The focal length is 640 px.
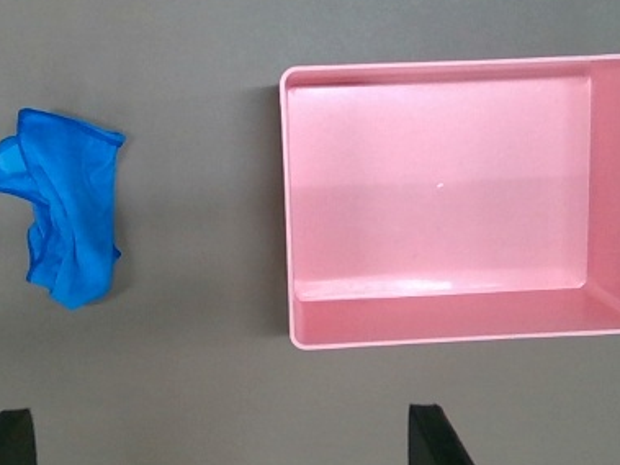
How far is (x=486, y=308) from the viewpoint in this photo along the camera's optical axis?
62.2cm

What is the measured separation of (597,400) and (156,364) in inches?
18.17

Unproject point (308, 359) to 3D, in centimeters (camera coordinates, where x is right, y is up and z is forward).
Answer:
(-0.3, -12.9, 65.9)

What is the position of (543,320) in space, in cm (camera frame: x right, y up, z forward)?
(21.2, -7.9, 59.8)

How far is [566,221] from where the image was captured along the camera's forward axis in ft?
2.123

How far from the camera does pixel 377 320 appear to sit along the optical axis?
1.972ft

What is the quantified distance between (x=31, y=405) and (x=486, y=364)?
47.2 cm

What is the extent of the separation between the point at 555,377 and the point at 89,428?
1.599ft

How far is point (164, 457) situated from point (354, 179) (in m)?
0.351

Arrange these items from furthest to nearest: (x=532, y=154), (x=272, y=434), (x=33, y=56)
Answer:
(x=272, y=434) > (x=532, y=154) > (x=33, y=56)

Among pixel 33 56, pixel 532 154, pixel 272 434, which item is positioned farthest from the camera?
pixel 272 434

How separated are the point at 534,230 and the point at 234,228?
0.297 m

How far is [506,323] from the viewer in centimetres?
59.4

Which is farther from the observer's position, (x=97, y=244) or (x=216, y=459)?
(x=216, y=459)

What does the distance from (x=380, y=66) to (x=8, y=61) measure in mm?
351

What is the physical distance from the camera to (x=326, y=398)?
2.198 feet

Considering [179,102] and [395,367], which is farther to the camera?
[395,367]

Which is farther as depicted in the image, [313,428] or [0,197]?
[313,428]

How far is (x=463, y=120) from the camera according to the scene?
618 mm

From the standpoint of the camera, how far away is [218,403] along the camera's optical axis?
2.174ft

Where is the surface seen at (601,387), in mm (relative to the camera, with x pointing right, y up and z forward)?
(302, -160, 692)

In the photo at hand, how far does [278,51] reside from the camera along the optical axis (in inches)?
23.39

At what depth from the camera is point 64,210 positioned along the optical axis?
575 millimetres
